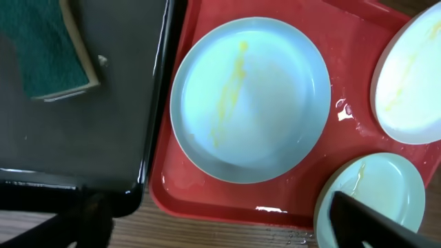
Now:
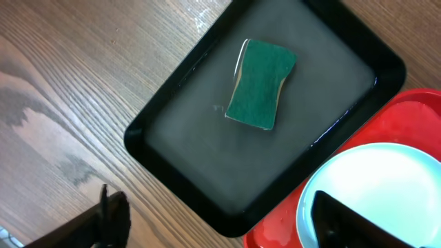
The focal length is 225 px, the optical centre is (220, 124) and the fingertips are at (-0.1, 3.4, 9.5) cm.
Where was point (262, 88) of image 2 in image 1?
[40, 43]
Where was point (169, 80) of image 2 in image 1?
out of view
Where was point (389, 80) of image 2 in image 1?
out of view
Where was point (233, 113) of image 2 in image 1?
[33, 90]
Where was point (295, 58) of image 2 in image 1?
out of view
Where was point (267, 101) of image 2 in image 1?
[59, 55]
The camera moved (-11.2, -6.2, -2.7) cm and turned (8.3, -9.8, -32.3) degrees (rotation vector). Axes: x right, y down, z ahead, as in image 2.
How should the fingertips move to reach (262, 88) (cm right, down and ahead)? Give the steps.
In image 1: (40, 43)
Lens distortion: small
Corrected for the turn = (40, 43) rotated by (-8.3, 9.8, 32.3) degrees = (153, 21)
Parallax in x = 153 - 262 = -109 px
Pixels from centre = 153 - 220 = -67 px
Depth = (focal length * move right - pixels from centre * move ahead) / parallax = (225 * (-11.2) - (-67) * (-2.7)) / (-109) = (-2520 - 180.9) / (-109) = -2700.9 / (-109) = 24.8 cm
Right of the camera = (x - centre x) * depth / focal length = (262 - 220) * 24.8 / 225 = 4.6 cm
Down from the camera = (y - centre y) * depth / focal length = (88 - 124) * 24.8 / 225 = -4.0 cm
Offset = (right, down, depth) - fingertips = (4.6, -4.0, 24.8) - (-0.1, 3.4, 9.5) = (4.7, -7.4, 15.3) cm
Would closing now pinch that exact spot? no
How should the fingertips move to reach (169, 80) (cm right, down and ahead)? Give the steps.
In image 1: out of view, so can't triangulate
Depth ≈ 25.7 cm
Right of the camera = (x - centre x) * depth / focal length = (169 - 220) * 25.7 / 225 = -5.8 cm
Down from the camera = (y - centre y) * depth / focal length = (80 - 124) * 25.7 / 225 = -5.0 cm
Offset = (right, down, depth) - fingertips = (-5.8, -5.0, 25.7) - (-0.1, 3.4, 9.5) = (-5.7, -8.4, 16.2) cm
Would closing now pinch that exact spot? no
